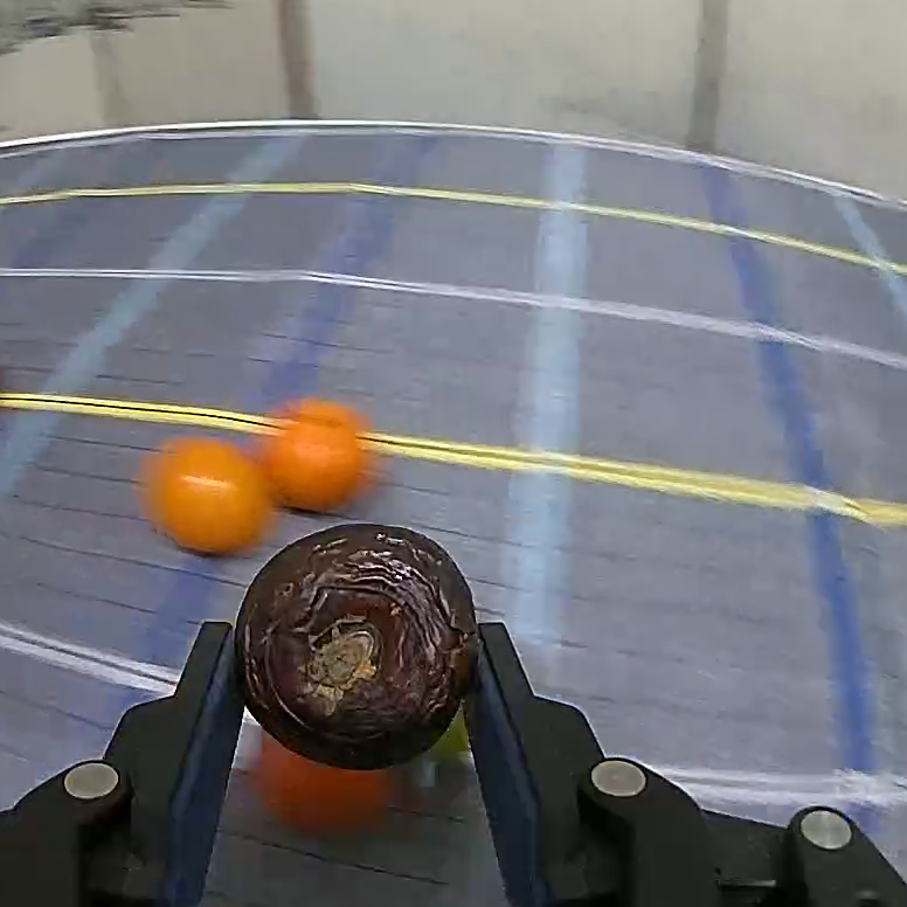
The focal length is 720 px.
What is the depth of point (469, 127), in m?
0.489
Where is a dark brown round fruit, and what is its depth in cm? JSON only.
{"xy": [358, 632], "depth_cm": 10.2}
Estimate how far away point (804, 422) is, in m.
0.247
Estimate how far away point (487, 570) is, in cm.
21.5
